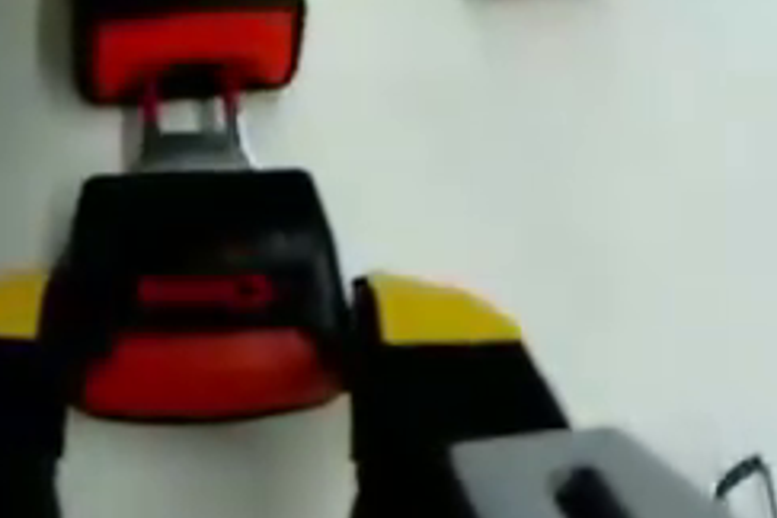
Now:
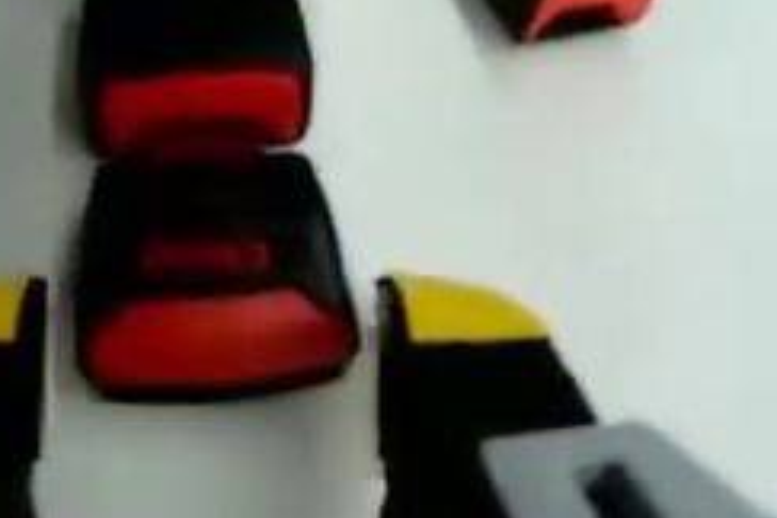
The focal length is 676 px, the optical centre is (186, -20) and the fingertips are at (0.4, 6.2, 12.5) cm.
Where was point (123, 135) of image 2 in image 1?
[113, 79]
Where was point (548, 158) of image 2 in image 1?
[526, 103]
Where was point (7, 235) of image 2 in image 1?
out of view
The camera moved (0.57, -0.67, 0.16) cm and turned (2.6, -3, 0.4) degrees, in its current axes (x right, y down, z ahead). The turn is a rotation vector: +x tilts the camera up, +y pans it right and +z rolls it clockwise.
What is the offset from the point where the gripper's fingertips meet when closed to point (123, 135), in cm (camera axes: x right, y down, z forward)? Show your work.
Same point in image 1: (113, 79)
Lens distortion: too large to triangulate
Depth ≈ 14.0 cm
Right of the camera = (x - centre x) * depth / focal length = (123 - 186) * 14.0 / 676 = -1.3 cm
Down from the camera = (y - centre y) * depth / focal length = (135 - (-20)) * 14.0 / 676 = 3.2 cm
From the fingertips = (right, down, depth) - fingertips = (-1.3, 3.2, 14.0) - (0.4, 6.2, 12.5) = (-1.7, -3.0, 1.5) cm
Between the fingers? no
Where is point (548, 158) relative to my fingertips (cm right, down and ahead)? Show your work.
Same point in image 1: (526, 103)
Lens distortion: too large to triangulate
Depth ≈ 15.1 cm
Right of the camera ≈ 9.3 cm
Down from the camera ≈ 4.6 cm
From the fingertips = (right, down, depth) - fingertips = (9.3, 4.6, 15.1) - (0.4, 6.2, 12.5) = (8.9, -1.6, 2.6) cm
Between the fingers? no
